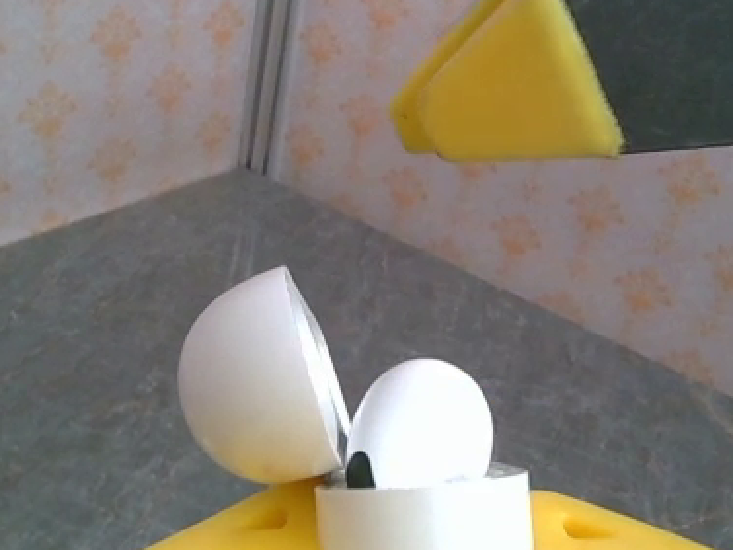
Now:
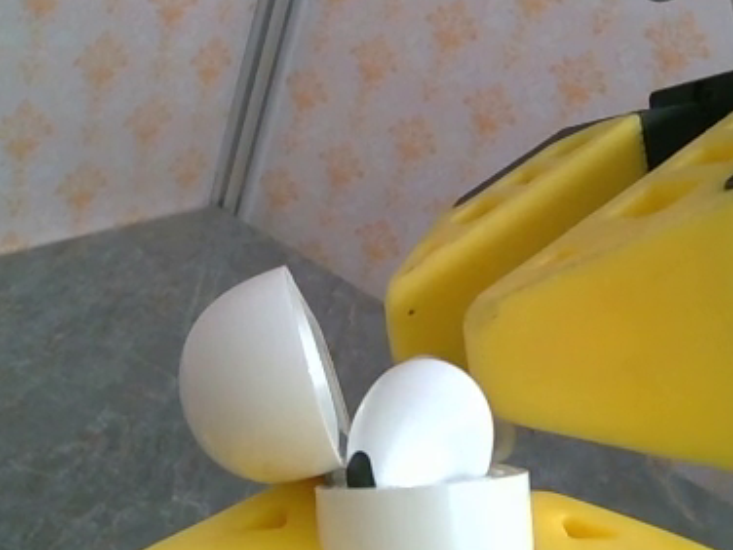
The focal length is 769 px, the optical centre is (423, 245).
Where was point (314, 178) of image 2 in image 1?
[337, 131]
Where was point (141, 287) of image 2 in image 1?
[178, 252]
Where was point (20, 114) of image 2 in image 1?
[44, 94]
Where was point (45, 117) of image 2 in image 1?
[69, 96]
